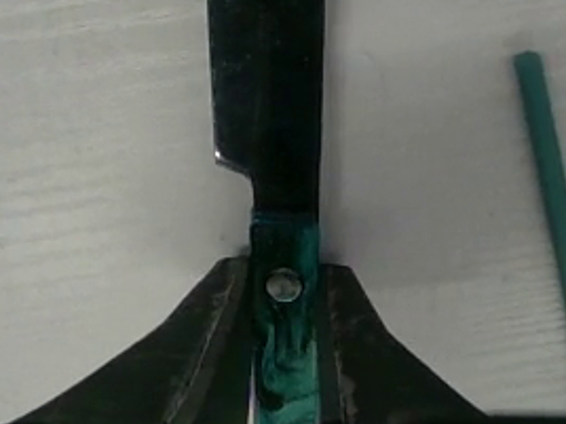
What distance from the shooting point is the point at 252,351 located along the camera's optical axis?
5.62 inches

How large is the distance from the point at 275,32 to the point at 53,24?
3.6cm

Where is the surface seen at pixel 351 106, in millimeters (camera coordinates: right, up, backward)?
(11, 17, -133)

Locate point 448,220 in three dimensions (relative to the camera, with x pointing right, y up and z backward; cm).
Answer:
(2.9, -0.1, -14.3)

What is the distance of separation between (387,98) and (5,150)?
2.56 inches

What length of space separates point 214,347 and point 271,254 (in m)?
0.04

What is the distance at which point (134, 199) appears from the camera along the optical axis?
0.14 metres

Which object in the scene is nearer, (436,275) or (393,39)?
(393,39)

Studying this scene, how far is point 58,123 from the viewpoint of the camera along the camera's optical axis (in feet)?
0.45

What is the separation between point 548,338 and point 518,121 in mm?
46

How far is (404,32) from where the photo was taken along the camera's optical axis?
0.416 feet

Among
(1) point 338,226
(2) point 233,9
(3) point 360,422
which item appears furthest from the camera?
(1) point 338,226

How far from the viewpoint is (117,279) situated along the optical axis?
15.3cm

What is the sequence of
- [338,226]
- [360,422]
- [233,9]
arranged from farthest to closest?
[338,226] > [233,9] > [360,422]

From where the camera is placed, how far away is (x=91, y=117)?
0.451 ft

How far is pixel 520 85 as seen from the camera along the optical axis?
130mm

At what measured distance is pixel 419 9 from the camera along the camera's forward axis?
12.5 centimetres

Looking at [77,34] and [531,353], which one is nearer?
[77,34]

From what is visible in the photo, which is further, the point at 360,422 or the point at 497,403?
the point at 497,403

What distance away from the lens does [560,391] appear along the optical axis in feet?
0.53

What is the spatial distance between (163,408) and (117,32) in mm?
68

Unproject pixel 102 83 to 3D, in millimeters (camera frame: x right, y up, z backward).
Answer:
(-29, 21, -134)

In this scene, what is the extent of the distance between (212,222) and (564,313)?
0.219 feet
